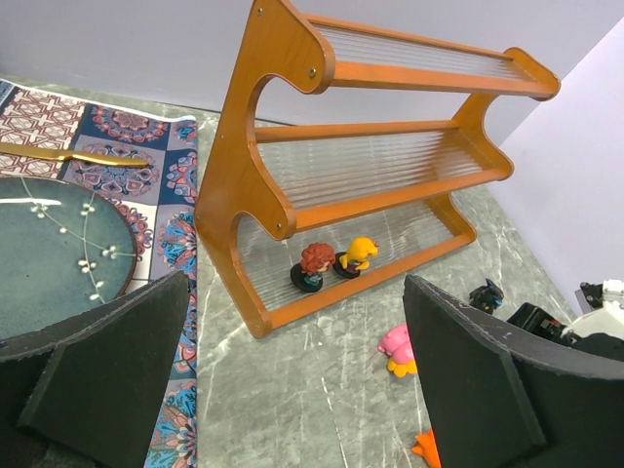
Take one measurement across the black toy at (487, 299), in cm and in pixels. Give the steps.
True span ≈ 4.5 cm
Endpoints: (477, 289), (497, 308)
Span in pixels = sqrt((497 - 477)^2 + (308 - 289)^2) = 28 px
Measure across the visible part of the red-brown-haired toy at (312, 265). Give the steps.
True span ≈ 6.8 cm
Endpoints: (300, 289), (324, 243)
Span in pixels = sqrt((324 - 300)^2 + (289 - 243)^2) = 52 px
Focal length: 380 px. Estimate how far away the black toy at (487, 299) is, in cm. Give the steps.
Distance from the camera = focal length * true span / span in pixels = 380 * 4.5 / 28 = 61.1 cm
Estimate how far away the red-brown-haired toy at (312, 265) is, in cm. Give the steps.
Distance from the camera = focal length * true span / span in pixels = 380 * 6.8 / 52 = 49.7 cm
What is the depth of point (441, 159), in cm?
59.8
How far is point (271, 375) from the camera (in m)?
0.430
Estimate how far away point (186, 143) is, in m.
0.603
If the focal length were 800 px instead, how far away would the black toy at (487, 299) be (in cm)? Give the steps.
Distance from the camera = focal length * true span / span in pixels = 800 * 4.5 / 28 = 128.6 cm
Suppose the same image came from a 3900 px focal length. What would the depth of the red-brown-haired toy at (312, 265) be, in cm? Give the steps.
Distance from the camera = focal length * true span / span in pixels = 3900 * 6.8 / 52 = 510.0 cm
